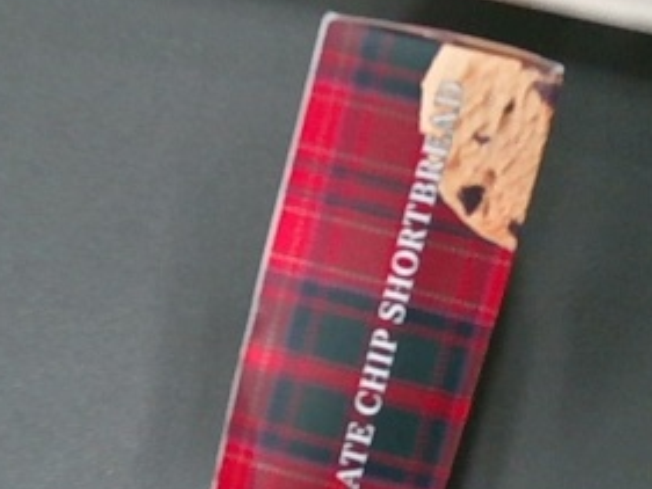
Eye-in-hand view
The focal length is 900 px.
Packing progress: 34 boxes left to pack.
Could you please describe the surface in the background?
A plain, dark grey surface
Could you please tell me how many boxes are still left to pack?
34 boxes
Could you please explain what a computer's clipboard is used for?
It temporarily holds copied or cut content so that it can be pasted elsewhere.
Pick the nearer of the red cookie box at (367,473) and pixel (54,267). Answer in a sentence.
The red cookie box at (367,473) is closer to the camera.
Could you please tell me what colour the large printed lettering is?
White or silvery
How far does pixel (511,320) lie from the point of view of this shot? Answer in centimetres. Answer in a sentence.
The depth is 23.4 cm.
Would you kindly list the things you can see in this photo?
A tartan chocolate chip shortbread box and part of a pale object at the top right
